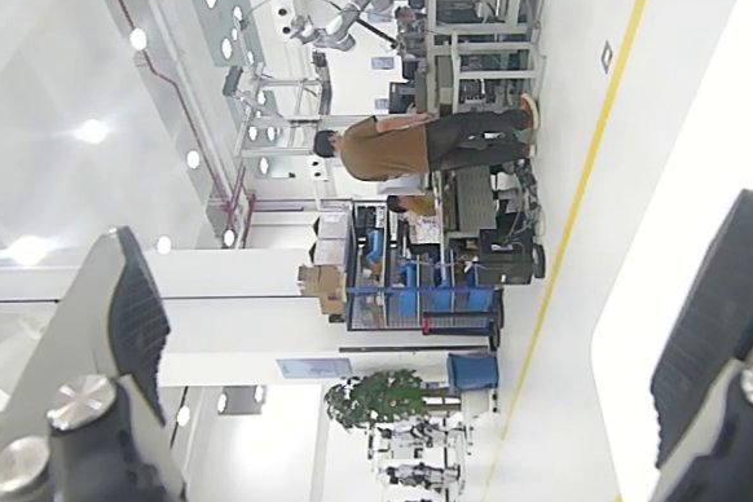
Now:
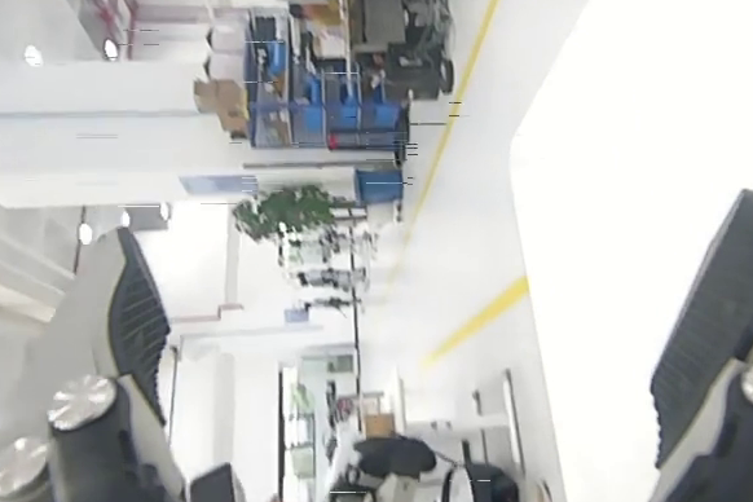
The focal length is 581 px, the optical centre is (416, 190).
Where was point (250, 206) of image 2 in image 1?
[342, 390]
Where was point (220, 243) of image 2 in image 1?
[310, 432]
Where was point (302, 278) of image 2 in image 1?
[392, 475]
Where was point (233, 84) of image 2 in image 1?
[334, 269]
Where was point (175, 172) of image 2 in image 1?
[274, 354]
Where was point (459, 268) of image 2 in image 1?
[559, 468]
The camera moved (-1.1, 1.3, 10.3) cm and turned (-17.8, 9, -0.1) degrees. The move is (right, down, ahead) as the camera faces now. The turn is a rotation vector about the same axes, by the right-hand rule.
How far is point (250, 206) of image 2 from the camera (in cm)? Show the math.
Match in image 1: (342, 390)
Lens distortion: small
With the camera's turn undone = (342, 390) rotated by (17.8, -9, 0.1) degrees = (253, 205)
Parallax in x = 253 - 250 = 3 px, too small to triangulate
Depth ≈ 638.4 cm
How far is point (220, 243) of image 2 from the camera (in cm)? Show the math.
Match in image 1: (310, 432)
Lens distortion: small
With the camera's turn undone = (310, 432) rotated by (17.8, -9, 0.1) degrees = (223, 244)
Parallax in x = 223 - 220 = 3 px, too small to triangulate
Depth ≈ 721.5 cm
